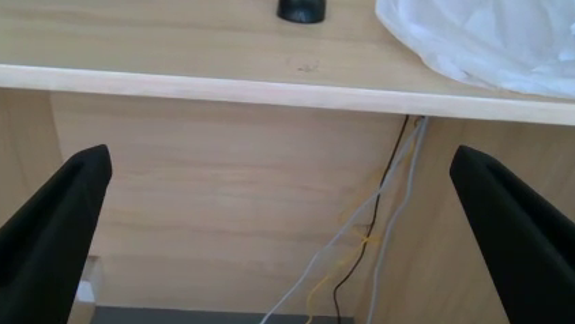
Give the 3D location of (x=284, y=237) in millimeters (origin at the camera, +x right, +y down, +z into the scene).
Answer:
(-13, 181, 1051)

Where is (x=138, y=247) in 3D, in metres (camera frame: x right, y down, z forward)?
(-0.368, 0.210, 1.060)

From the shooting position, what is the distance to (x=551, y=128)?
0.562m

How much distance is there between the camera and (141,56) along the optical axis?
346 millimetres

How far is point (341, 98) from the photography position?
1.113ft

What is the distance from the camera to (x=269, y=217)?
1.012 meters

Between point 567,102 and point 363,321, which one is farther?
point 363,321

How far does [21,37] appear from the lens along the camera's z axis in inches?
14.03

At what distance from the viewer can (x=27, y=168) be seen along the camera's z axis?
29.36 inches

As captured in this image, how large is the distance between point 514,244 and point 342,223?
93.2cm

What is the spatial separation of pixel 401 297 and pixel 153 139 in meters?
0.598

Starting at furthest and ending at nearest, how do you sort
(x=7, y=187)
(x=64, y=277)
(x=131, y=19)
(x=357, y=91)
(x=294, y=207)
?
(x=294, y=207)
(x=7, y=187)
(x=131, y=19)
(x=357, y=91)
(x=64, y=277)

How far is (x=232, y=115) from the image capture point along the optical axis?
861 mm

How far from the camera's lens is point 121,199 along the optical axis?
0.966 meters

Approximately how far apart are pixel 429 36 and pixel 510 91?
0.259 feet

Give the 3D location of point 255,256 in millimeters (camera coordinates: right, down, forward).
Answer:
(-83, 235, 1087)

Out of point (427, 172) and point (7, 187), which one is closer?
point (7, 187)

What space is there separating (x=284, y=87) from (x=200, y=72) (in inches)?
2.48

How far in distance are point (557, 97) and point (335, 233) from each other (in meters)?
0.729

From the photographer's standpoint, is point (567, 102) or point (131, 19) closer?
point (567, 102)

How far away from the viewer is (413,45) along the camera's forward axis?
399 mm

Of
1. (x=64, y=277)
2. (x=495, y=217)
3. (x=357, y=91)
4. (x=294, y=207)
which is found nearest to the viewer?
(x=64, y=277)

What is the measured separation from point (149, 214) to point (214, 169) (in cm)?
20.6
